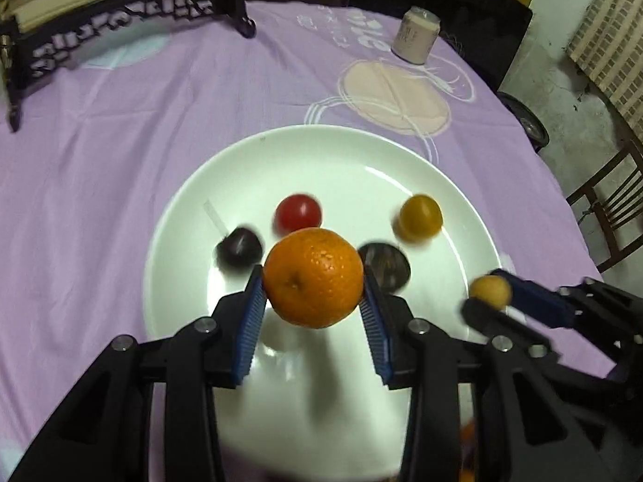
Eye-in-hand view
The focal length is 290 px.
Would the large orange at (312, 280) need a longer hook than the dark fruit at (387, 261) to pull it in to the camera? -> no
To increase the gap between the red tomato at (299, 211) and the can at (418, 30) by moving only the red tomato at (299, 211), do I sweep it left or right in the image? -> left
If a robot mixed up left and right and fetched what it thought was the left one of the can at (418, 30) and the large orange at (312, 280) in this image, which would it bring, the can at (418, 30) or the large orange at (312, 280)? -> the can
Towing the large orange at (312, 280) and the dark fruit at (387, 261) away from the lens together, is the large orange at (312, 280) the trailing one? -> yes
